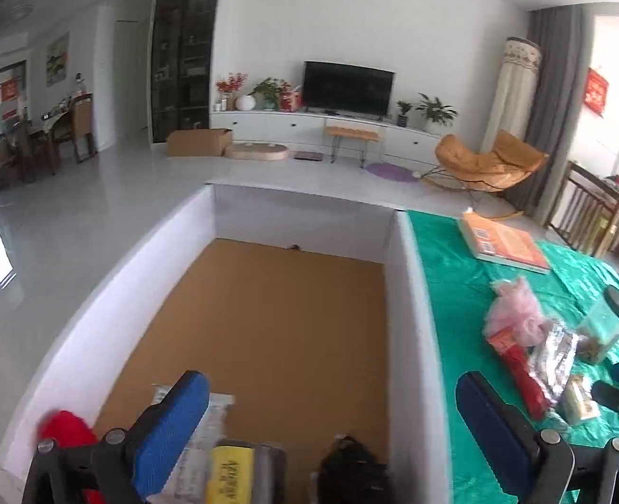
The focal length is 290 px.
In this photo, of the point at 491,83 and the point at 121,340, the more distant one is the point at 491,83.
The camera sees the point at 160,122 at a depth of 9 feet.
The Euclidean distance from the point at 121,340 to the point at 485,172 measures 7 feet.
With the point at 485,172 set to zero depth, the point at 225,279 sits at -4 feet.
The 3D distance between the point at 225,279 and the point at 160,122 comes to 11 feet.
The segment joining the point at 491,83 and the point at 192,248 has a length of 11 feet.
